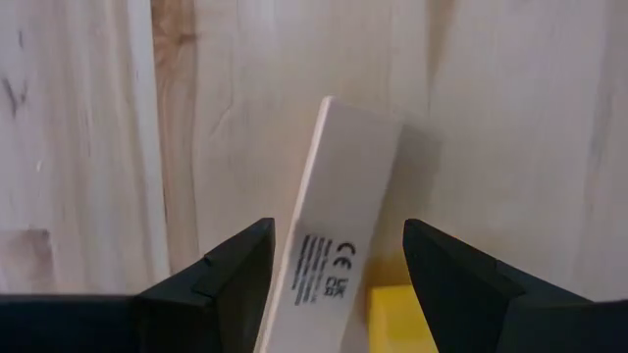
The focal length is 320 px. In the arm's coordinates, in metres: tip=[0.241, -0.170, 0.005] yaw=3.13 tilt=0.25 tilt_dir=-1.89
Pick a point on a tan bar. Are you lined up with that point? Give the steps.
Tan bar: at (342, 244)
Where the gripper would land: (342, 229)
Error right in the image ~ 0.000 m
Error up in the image ~ -0.006 m
Image right, in the arm's axes = (cos(yaw), sin(yaw)) = (cos(3.13), sin(3.13)) = (-1.000, 0.012)
Image up, in the arm's axes = (-sin(yaw), cos(yaw)) = (-0.012, -1.000)
Move = error right * image right + error up * image up = 0.000 * (-1.000, 0.012) + (-0.006) * (-0.012, -1.000) = (0.000, 0.006) m
New position = tip + move = (0.241, -0.170) + (0.000, 0.006) = (0.241, -0.164) m
Length of the move = sqrt(0.000**2 + 0.006**2) = 0.006 m
Lined up (within 0.02 m)? 0.006 < 0.02, so yes
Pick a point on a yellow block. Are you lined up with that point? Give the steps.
Yellow block: at (401, 319)
Where the gripper would land: (342, 229)
Error right in the image ~ 0.019 m
Error up in the image ~ -0.030 m
Image right, in the arm's axes = (cos(yaw), sin(yaw)) = (cos(3.13), sin(3.13)) = (-1.000, 0.012)
Image up, in the arm's axes = (-sin(yaw), cos(yaw)) = (-0.012, -1.000)
Move = error right * image right + error up * image up = 0.019 * (-1.000, 0.012) + (-0.030) * (-0.012, -1.000) = (-0.019, 0.030) m
New position = tip + move = (0.241, -0.170) + (-0.019, 0.030) = (0.222, -0.140) m
Length of the move = sqrt((-0.019)**2 + 0.030**2) = 0.036 m
Lined up (within 0.02 m)? 0.036 >= 0.02, so no
